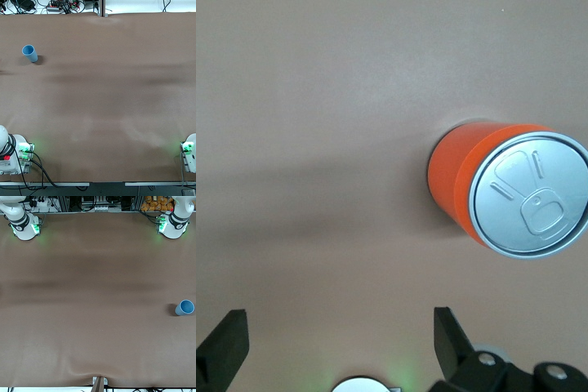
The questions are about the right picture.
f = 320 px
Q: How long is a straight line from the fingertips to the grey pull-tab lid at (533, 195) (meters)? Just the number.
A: 0.323
